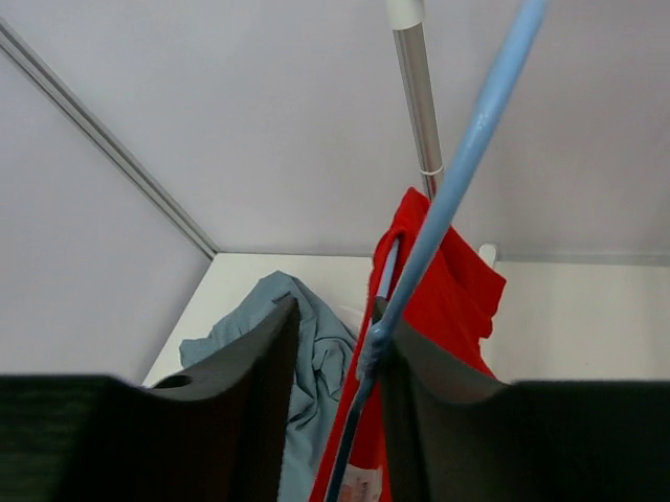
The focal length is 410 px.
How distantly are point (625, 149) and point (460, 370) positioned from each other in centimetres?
56.4

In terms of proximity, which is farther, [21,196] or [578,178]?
[21,196]

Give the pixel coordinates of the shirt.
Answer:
(451, 283)

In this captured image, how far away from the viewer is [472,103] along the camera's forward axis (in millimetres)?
517

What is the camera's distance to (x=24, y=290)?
69.0cm

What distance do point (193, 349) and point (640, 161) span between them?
0.71 m

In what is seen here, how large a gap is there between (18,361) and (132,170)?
406 mm

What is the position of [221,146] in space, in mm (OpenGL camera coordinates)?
(-210, 189, -725)

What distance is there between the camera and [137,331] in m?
0.89

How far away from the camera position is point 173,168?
82.5 centimetres

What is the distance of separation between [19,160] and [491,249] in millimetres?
819

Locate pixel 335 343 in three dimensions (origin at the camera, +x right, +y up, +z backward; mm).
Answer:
(-6, -133, -604)

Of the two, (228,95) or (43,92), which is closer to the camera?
(228,95)

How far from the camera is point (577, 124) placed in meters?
0.50

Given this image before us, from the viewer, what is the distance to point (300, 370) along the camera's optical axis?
0.08m

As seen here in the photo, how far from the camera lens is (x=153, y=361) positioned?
922 millimetres

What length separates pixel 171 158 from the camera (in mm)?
801

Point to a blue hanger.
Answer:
(462, 157)

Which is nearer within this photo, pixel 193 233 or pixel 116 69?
pixel 116 69
